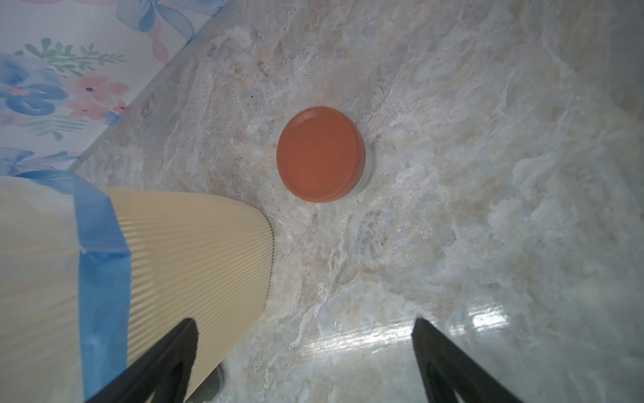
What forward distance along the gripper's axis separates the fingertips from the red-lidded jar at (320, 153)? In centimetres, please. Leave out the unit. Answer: 14.2
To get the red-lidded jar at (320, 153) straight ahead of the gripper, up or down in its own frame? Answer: up
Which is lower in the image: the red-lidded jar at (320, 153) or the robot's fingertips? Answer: the robot's fingertips
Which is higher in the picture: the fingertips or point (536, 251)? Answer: point (536, 251)
